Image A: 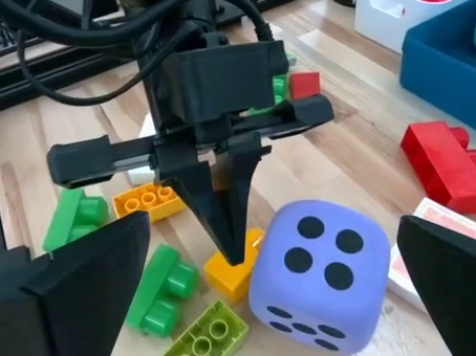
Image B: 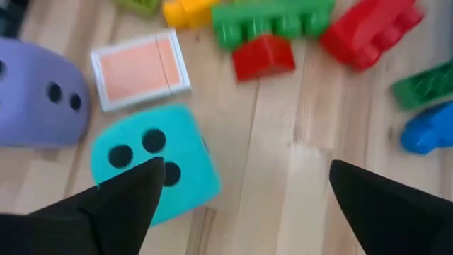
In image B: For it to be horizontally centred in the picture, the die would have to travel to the right.
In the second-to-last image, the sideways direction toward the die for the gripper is right.
